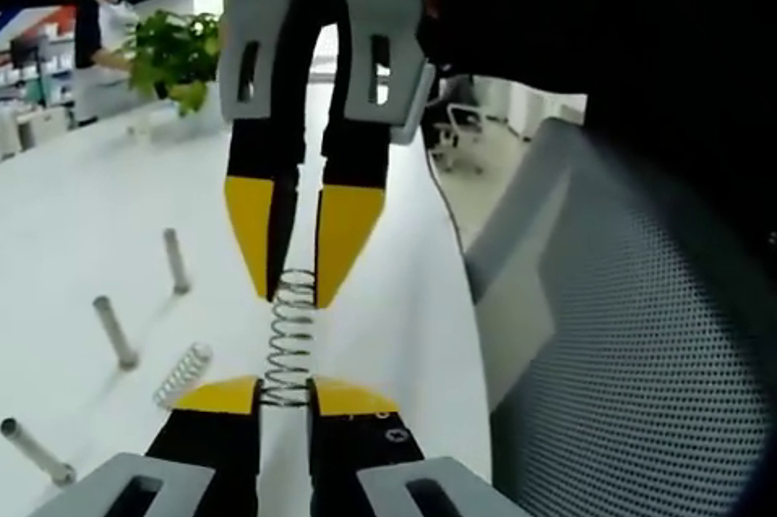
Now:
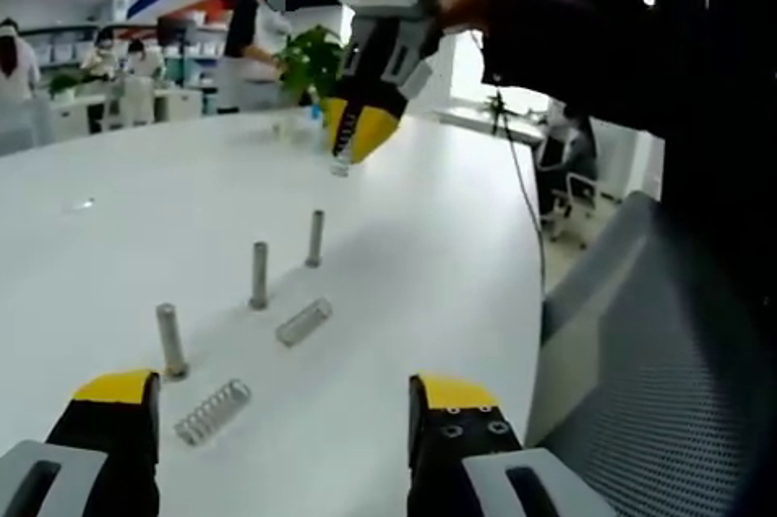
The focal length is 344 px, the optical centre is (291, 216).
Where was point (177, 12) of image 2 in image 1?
[30, 29]
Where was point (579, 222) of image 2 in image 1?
[469, 148]
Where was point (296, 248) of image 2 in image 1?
[160, 273]
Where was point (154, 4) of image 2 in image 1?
[6, 26]
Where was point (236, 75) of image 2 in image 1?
[89, 83]
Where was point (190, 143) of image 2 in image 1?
[47, 169]
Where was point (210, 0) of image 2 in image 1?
[60, 10]
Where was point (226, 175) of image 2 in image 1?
[82, 199]
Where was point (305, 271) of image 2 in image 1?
[175, 301]
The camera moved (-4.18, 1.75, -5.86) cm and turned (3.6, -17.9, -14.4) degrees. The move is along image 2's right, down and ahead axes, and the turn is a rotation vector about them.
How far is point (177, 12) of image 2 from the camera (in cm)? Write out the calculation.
Match in image 1: (30, 29)
Lens distortion: too large to triangulate
Estimated depth ≈ 419.2 cm
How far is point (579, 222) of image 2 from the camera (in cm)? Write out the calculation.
Match in image 1: (469, 148)
Lens distortion: too large to triangulate
Estimated depth ≈ 269.8 cm
